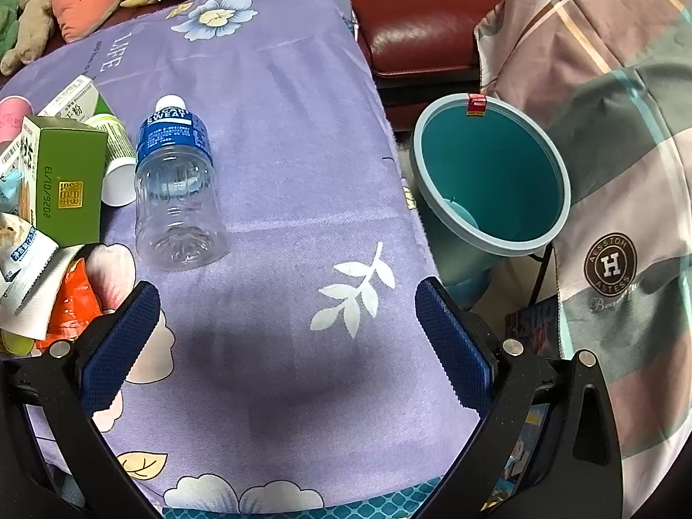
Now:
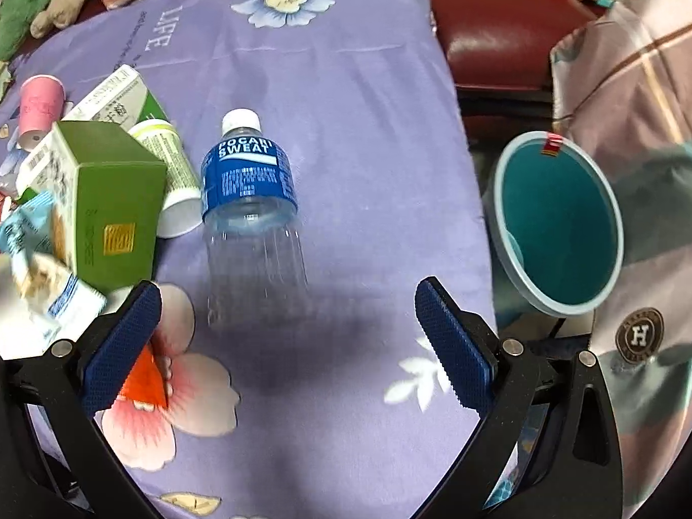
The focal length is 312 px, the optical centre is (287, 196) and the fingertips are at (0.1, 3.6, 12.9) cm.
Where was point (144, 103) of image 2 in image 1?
[96, 104]
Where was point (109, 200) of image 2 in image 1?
[63, 160]
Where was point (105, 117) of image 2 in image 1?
[65, 115]
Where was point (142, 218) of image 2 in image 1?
[89, 178]
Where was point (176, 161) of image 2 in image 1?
[119, 140]
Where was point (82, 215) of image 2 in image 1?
[42, 171]
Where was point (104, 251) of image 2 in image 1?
[58, 205]
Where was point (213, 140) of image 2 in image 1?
[147, 118]
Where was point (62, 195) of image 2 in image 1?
[27, 163]
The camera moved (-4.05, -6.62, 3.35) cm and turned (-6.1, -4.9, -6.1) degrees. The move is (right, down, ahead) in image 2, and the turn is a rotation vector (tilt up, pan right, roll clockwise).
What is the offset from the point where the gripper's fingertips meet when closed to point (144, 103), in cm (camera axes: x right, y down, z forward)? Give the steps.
Same point in image 1: (96, 104)
Lens distortion: too large to triangulate
Estimated depth: about 25.6 cm
Right of the camera: about -13.1 cm
Down from the camera: about -8.5 cm
Offset = (right, down, depth) - fingertips = (-13.1, -8.5, 25.6) - (0.1, 3.6, 12.9) = (-13.2, -12.1, 12.7) cm
Between the fingers? no
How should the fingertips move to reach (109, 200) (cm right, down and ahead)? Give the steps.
Same point in image 1: (63, 160)
Lens distortion: too large to triangulate
Estimated depth: about 16.2 cm
Right of the camera: about -10.5 cm
Down from the camera: about 0.3 cm
Offset = (right, down, depth) - fingertips = (-10.5, 0.3, 16.2) - (0.1, 3.6, 12.9) = (-10.6, -3.3, 3.3) cm
Between the fingers? no
